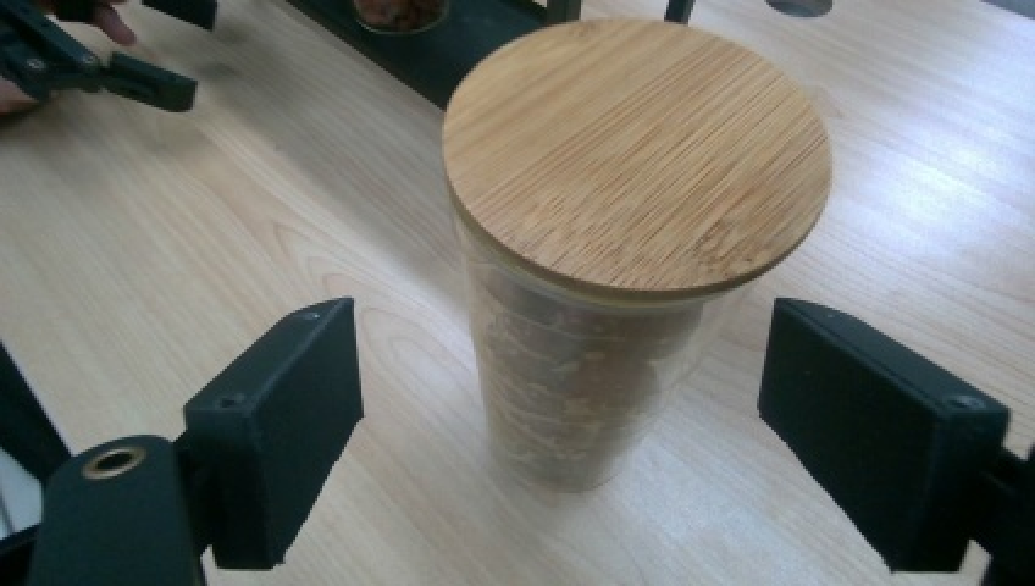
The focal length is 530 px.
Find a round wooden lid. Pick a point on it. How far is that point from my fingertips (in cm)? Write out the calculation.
Where the fingertips would meet: pixel (558, 323), depth ≈ 11.2 cm
Round wooden lid: pixel (638, 150), depth ≈ 9.2 cm
Ahead = object depth - fingertip depth = 9.2 - 11.2 = -2.0 cm
Right of the fingertips ≈ 1.2 cm
Down from the fingertips ≈ -3.1 cm
Distance = sqrt(ahead^2 + right^2 + down^2) = sqrt((-2.0)^2 + 1.2^2 + (-3.1)^2) = 3.9 cm
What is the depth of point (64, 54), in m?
0.26
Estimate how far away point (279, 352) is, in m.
0.07
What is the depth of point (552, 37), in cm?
10.9
